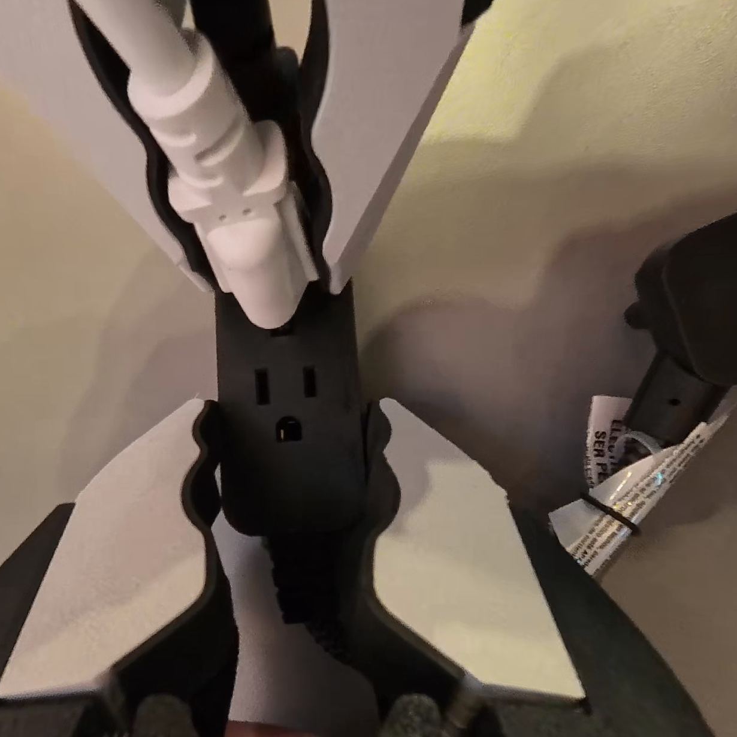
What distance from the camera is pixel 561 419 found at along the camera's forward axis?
5.84 inches

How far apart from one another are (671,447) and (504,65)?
0.133 meters

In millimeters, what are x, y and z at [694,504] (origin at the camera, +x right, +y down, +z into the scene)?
(86, 39, 141)

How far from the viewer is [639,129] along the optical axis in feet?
0.577

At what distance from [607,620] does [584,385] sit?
90 millimetres

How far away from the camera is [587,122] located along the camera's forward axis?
177 millimetres

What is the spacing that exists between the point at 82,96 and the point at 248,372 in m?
0.067

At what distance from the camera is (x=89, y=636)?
0.185ft

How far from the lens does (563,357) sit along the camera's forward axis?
0.154 metres

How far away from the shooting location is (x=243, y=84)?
10.4cm

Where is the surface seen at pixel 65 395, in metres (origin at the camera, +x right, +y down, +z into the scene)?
(-0.103, 0.010, 0.149)

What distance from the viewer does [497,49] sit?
0.608 ft

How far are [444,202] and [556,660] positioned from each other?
0.138 metres

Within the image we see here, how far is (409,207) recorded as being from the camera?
169 millimetres

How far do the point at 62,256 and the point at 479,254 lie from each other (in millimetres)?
141

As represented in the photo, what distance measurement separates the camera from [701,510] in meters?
0.141

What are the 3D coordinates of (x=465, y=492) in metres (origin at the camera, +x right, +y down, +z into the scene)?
(0.018, 0.025, 0.095)
